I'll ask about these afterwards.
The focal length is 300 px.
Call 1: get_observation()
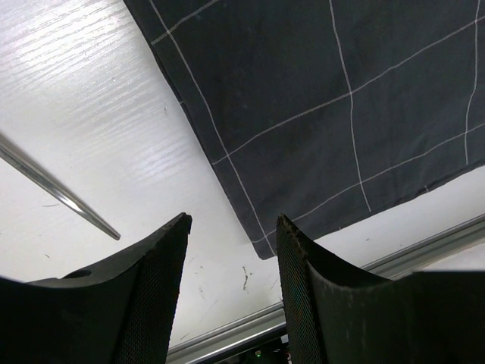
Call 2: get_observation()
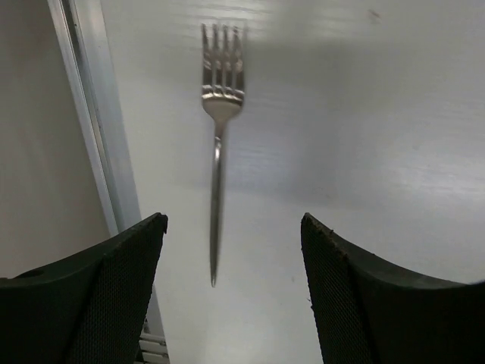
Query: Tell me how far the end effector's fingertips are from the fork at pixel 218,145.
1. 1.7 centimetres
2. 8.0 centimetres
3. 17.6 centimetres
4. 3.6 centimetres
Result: 2
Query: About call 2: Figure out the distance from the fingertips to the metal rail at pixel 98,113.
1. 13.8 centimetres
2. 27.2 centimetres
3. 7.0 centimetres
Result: 1
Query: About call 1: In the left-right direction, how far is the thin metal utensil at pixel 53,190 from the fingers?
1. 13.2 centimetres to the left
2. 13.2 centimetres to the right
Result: 1
